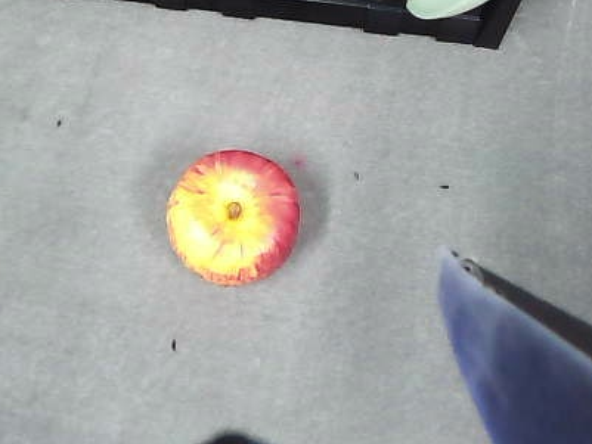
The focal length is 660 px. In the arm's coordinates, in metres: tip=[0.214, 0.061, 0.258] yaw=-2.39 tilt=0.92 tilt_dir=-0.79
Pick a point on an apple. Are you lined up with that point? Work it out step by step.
Apple: pixel (233, 219)
Going straight down, the gripper lands at: (241, 435)
Error right in the image ≈ -0.002 m
Error up in the image ≈ 0.093 m
Image right, in the arm's axes = (cos(yaw), sin(yaw)) = (cos(-2.39), sin(-2.39)) = (-0.731, -0.683)
Image up, in the arm's axes = (-sin(yaw), cos(yaw)) = (0.683, -0.731)
Move = error right * image right + error up * image up = -0.002 * (-0.731, -0.683) + 0.093 * (0.683, -0.731) = (0.065, -0.067) m
Goal = tip + move = (0.214, 0.061) + (0.065, -0.067) = (0.279, -0.006) m
Length of the move = sqrt(0.065^2 + (-0.067)^2) = 0.093 m
Lined up (within 0.02 m)? 0.093 >= 0.02, so no
